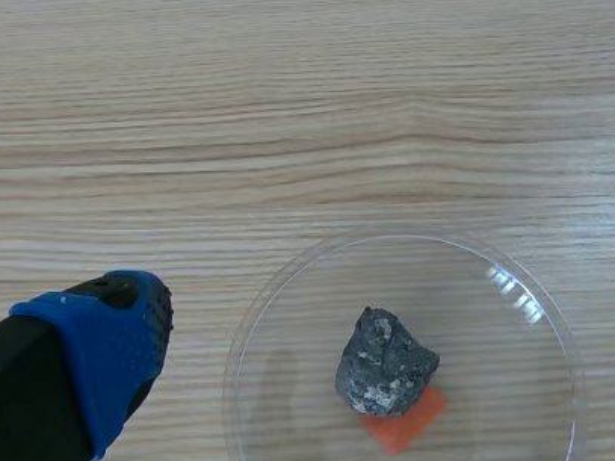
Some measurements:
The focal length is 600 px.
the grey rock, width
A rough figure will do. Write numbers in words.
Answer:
two centimetres
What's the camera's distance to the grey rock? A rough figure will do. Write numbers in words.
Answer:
fifteen centimetres
